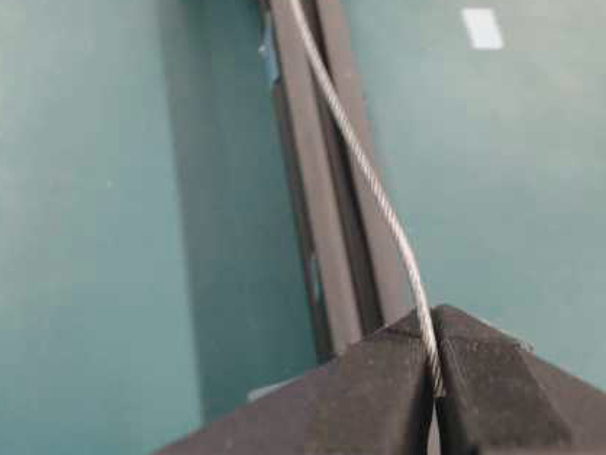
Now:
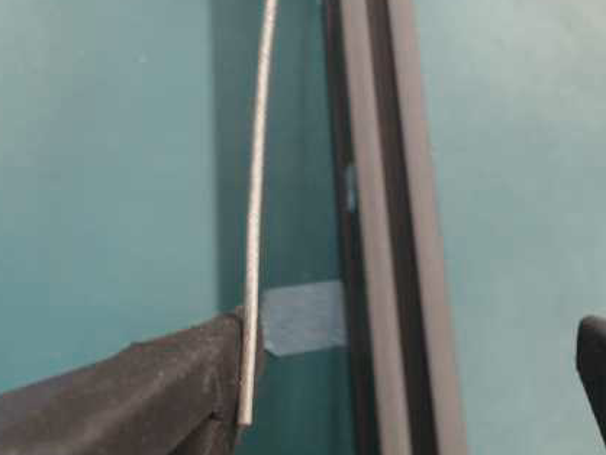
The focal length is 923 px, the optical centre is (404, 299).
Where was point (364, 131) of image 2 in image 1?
[322, 219]
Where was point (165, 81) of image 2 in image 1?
[133, 198]
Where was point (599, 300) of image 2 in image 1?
[595, 350]
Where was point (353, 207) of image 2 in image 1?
[319, 298]
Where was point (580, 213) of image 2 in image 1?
[565, 265]
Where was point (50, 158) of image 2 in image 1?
[26, 290]
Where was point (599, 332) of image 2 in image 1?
on the gripper
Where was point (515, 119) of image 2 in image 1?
[486, 181]
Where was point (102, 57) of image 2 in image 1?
[69, 184]
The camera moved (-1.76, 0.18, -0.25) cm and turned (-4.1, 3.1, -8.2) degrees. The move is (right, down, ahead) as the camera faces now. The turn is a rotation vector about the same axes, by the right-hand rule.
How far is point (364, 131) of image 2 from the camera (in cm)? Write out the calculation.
Same point in image 1: (322, 219)
Lens distortion: small
Without the rotation = (322, 219) rotated by (4.1, -3.1, 8.2) degrees = (288, 137)
Shift in x = 288 - 364 = -76 px
Pixels from centre = 288 - 404 = -116 px
Depth = (focal length * move right - pixels from centre * move ahead) / shift = (923 * (-1.76) - (-116) * (-0.25)) / (-76) = (-1624.48 - 29) / (-76) = -1653.48 / (-76) = 21.8 cm
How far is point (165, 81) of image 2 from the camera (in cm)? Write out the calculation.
Same point in image 1: (133, 198)
Lens distortion: small
Without the rotation = (133, 198) rotated by (4.1, -3.1, 8.2) degrees = (97, 86)
Shift in x = 97 - 165 = -68 px
Pixels from centre = 97 - 404 = -307 px
Depth = (focal length * move right - pixels from centre * move ahead) / shift = (923 * (-1.76) - (-307) * (-0.25)) / (-68) = (-1624.48 - 76.75) / (-68) = -1701.23 / (-68) = 25.0 cm
